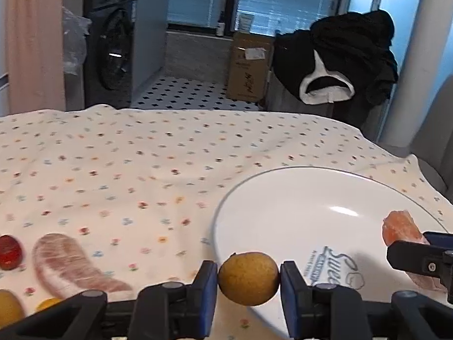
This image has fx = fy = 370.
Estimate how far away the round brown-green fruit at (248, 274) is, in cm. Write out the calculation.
Physical span ≈ 2.2 cm
Opposite edges: (248, 252), (248, 305)
Span in the image = 305 − 252 = 53 px
Depth = focal length × physical span / span in the image = 370 × 2.2 / 53 = 15.4 cm
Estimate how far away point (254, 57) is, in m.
2.350
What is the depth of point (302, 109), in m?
1.232
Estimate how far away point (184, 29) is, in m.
2.624
